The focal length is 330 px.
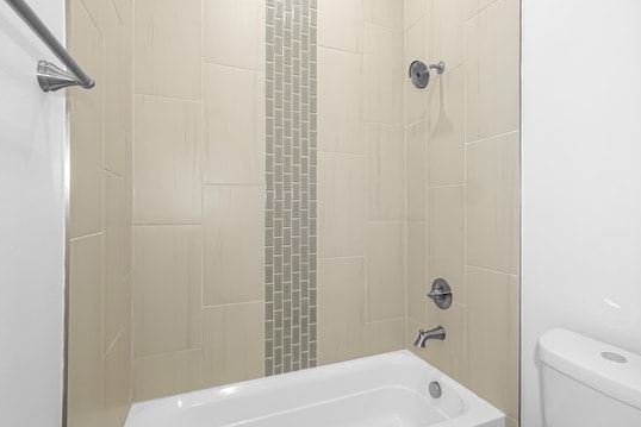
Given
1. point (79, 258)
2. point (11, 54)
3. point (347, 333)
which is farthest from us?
point (347, 333)

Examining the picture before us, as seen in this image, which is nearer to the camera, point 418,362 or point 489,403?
point 489,403

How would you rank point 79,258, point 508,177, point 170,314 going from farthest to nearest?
1. point 170,314
2. point 508,177
3. point 79,258

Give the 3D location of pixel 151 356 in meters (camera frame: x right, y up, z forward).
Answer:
(-0.65, -0.56, 1.32)

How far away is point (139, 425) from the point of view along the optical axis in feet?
3.96

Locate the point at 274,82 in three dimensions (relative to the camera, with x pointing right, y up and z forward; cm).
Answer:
(-20, 58, 146)

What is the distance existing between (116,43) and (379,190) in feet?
3.82

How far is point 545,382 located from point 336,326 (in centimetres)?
92

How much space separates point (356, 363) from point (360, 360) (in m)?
0.03

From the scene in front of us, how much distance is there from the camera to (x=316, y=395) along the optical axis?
1.45 meters

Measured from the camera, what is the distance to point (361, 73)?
1592mm

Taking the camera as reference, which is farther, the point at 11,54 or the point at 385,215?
the point at 385,215

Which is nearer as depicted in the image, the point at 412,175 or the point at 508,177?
the point at 508,177

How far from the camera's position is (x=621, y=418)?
62cm

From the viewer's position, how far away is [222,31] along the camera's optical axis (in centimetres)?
139

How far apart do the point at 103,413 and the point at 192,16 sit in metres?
1.40

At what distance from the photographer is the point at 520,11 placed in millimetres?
1032

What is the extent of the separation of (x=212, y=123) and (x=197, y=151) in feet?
0.44

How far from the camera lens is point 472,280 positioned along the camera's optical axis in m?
1.23

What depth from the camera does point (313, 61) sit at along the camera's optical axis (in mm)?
1522

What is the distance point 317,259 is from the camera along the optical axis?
1.54 meters

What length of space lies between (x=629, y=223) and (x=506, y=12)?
0.80 metres

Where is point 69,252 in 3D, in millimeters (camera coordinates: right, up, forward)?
(-484, -77, 672)
